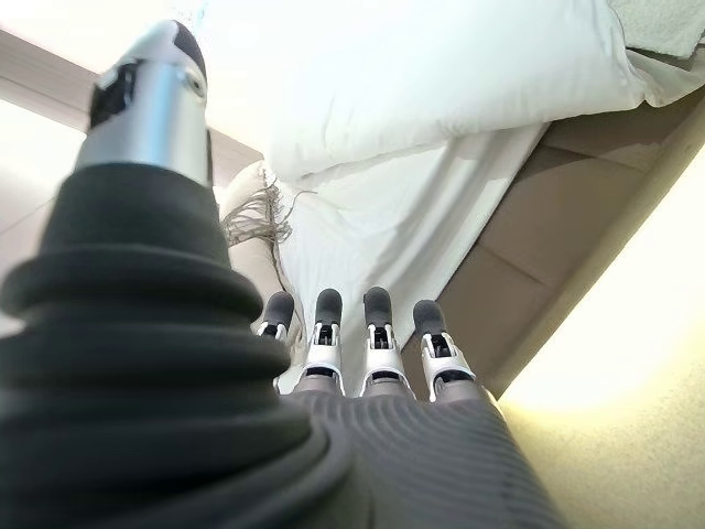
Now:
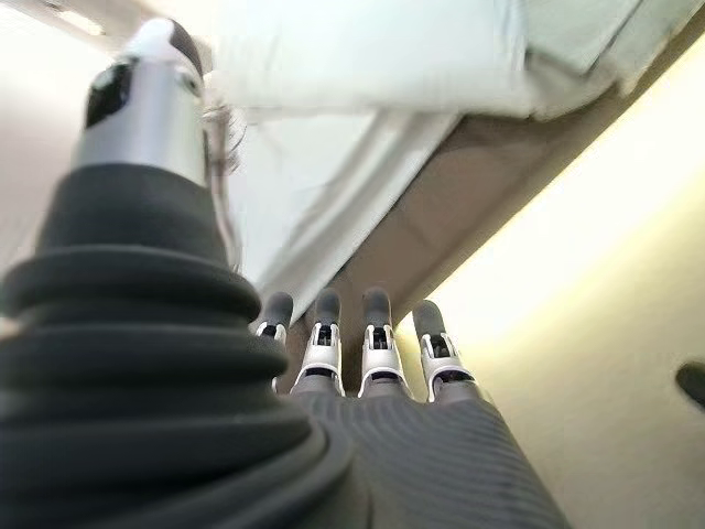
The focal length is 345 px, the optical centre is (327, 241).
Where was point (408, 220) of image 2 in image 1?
[502, 252]
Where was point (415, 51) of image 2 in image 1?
[490, 69]
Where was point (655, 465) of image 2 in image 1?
out of view
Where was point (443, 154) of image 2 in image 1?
[529, 177]
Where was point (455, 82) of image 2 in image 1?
[545, 87]
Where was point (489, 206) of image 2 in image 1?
[609, 217]
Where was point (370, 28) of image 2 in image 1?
[432, 64]
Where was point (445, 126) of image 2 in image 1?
[525, 145]
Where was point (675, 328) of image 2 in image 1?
out of view
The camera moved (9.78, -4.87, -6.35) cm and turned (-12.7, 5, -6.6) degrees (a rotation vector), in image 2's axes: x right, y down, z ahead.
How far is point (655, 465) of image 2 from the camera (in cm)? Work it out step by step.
Match in image 1: out of view, so can't triangulate
Depth by eye ≈ 50.3 cm
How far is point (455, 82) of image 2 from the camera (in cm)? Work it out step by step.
Match in image 1: (545, 87)
Lens distortion: too large to triangulate
Depth by eye ≈ 53.0 cm
